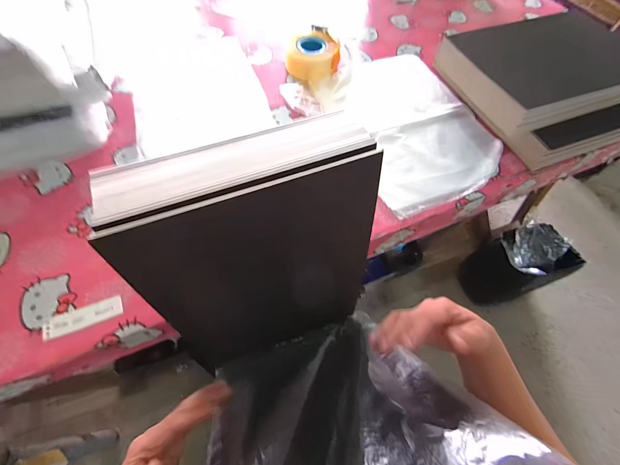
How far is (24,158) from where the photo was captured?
54.9 cm

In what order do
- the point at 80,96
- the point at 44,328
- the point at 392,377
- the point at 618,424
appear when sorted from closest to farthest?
the point at 392,377 < the point at 44,328 < the point at 80,96 < the point at 618,424

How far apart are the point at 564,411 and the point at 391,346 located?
1.487 m

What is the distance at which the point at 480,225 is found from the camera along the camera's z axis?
47.13 inches

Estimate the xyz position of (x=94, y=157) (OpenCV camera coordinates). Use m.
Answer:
(-0.418, -0.145, 0.553)

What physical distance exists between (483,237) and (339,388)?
3.581 feet

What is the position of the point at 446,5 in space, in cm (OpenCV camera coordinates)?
(43.6, -72.3, 91.1)

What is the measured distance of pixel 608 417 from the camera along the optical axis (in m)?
1.127

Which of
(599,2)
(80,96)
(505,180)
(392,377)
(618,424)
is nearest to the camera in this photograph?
(392,377)

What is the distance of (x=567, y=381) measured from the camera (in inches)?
46.32

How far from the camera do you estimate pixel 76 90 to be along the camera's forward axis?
49.7 cm

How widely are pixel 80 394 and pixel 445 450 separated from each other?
128.5 cm

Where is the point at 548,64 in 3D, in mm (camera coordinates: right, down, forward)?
(478, -337, 572)

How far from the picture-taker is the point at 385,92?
0.702 meters

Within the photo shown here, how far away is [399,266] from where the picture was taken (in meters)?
1.094

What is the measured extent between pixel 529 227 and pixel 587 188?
97.3cm

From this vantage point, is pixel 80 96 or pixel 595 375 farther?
pixel 595 375

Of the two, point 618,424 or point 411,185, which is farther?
point 618,424

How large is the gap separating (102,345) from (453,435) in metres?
0.452

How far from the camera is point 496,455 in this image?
21.2cm

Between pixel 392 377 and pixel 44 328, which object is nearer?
pixel 392 377

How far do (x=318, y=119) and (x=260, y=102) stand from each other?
1.335ft

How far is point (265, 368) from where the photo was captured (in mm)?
502
